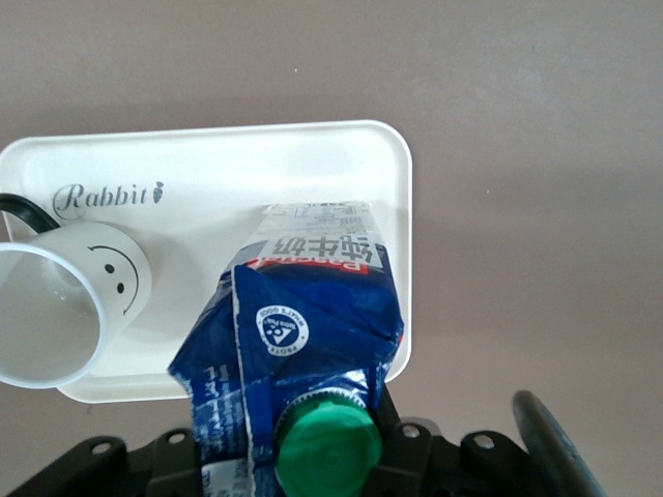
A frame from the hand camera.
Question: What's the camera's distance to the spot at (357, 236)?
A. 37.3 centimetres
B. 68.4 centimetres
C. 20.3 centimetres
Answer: C

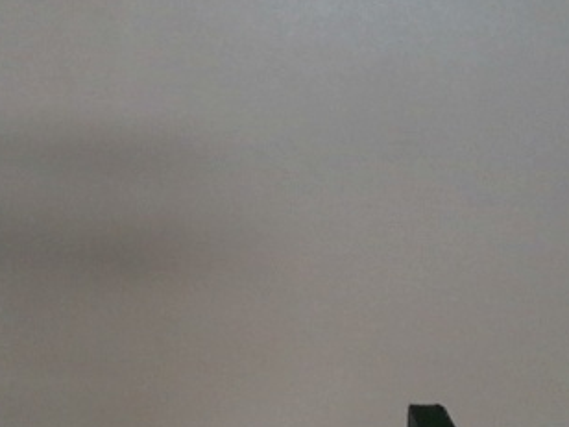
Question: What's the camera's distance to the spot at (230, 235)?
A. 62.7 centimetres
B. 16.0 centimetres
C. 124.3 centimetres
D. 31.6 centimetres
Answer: A

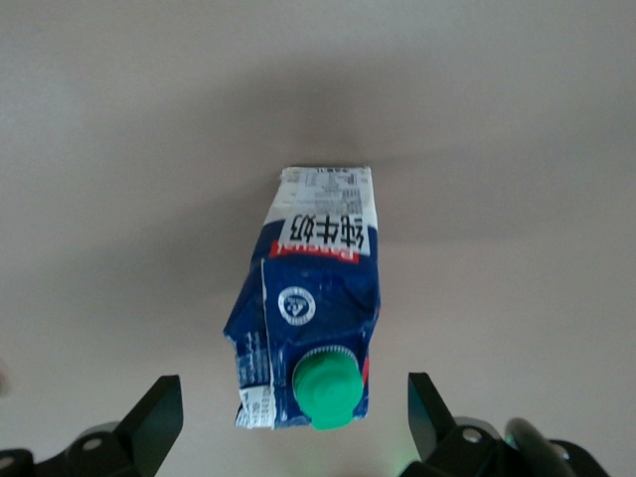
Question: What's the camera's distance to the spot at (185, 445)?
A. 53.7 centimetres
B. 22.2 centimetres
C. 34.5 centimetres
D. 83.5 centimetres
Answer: A

